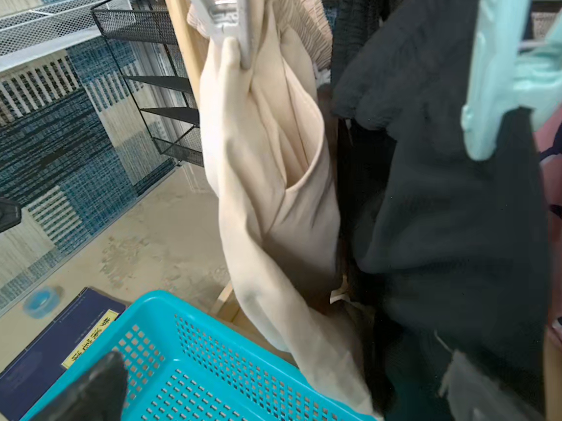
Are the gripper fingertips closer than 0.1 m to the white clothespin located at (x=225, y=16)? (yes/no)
No.
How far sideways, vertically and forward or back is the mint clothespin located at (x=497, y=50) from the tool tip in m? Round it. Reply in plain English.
Estimate: 0.05 m to the right, 0.08 m up and 0.02 m forward.
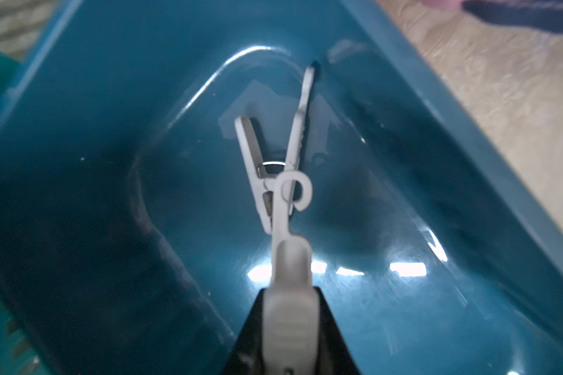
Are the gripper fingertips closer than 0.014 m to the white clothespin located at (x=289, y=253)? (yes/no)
No.
